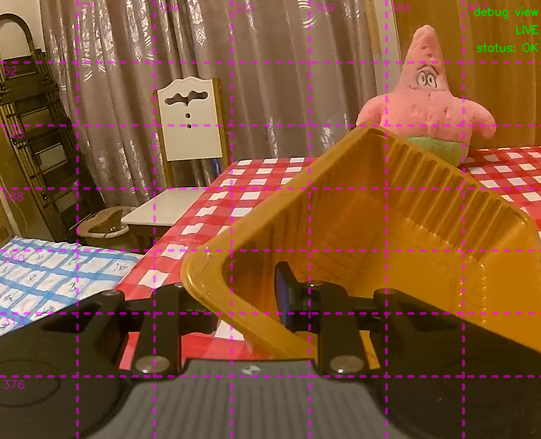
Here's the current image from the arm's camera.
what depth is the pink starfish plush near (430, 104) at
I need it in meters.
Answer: 0.45 metres
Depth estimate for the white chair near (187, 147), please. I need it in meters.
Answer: 1.53 metres
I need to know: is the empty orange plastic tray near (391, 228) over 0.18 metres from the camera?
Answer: yes
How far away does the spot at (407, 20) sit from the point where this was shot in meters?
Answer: 0.49 metres
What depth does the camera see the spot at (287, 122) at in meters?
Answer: 1.48 metres
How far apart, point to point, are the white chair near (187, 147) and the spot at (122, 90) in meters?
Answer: 0.52 metres
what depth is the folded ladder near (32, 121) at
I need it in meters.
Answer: 1.55 metres
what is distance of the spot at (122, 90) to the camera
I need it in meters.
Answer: 1.55 metres
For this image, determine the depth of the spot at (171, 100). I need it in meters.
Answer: 1.46 metres
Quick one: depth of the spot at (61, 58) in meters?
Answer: 1.58 metres
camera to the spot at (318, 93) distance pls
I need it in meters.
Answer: 1.38 metres
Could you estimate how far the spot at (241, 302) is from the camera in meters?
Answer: 0.11 metres
